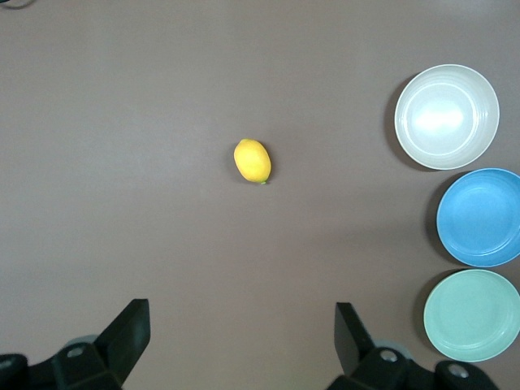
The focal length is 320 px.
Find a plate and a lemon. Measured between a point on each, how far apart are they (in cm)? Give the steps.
Plate: pixel (447, 109), depth ≈ 60.9 cm
Lemon: pixel (252, 158), depth ≈ 57.6 cm
Gap in the image plane ≈ 39.2 cm
Depth gap = 60.9 − 57.6 = 3.3 cm
Distance = √(gap in the image plane² + depth gap²) = √(39.2² + 3.3²) = 39.3 cm
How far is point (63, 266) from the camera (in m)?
0.67
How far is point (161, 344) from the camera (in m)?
0.68
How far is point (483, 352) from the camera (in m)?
0.65
